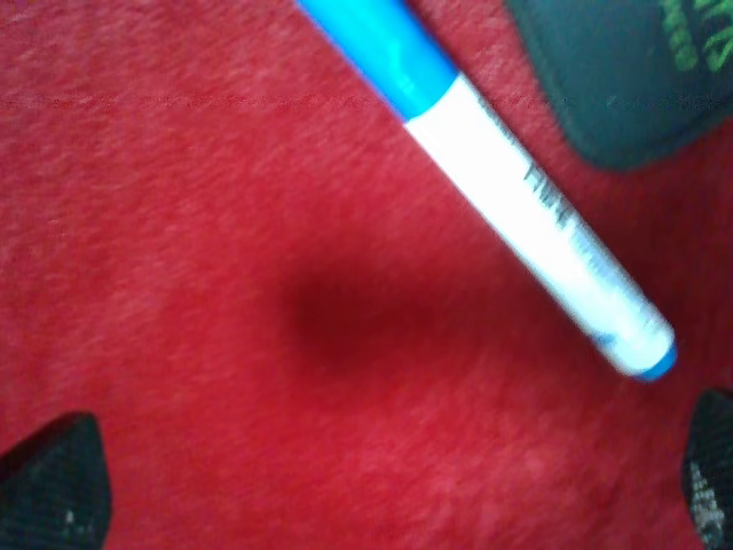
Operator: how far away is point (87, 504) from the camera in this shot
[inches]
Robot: Approximately 4.2 in.
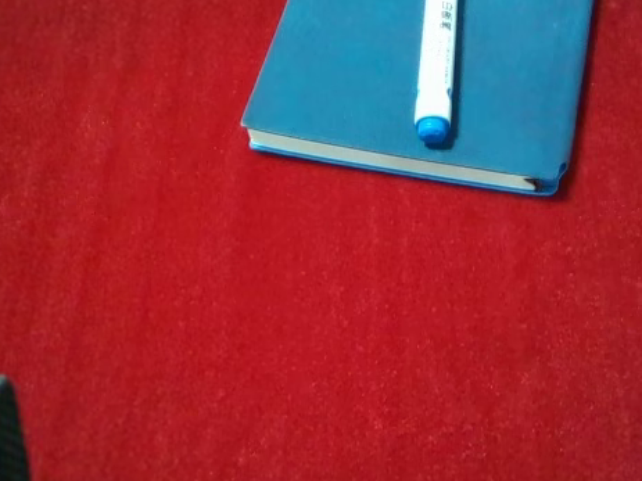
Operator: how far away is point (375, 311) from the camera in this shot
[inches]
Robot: Approximately 14.7 in.
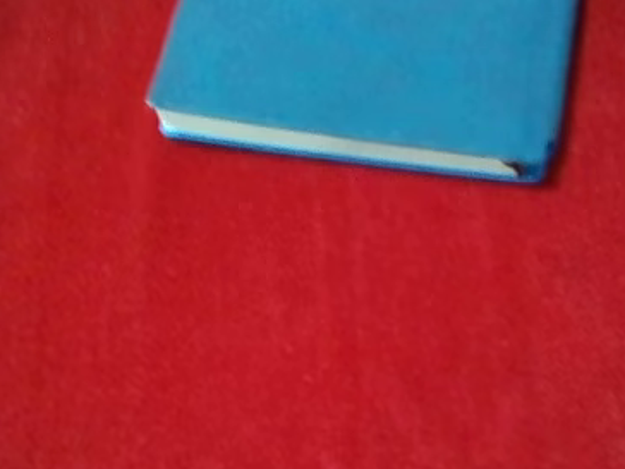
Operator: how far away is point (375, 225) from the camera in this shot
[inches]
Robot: Approximately 15.5 in.
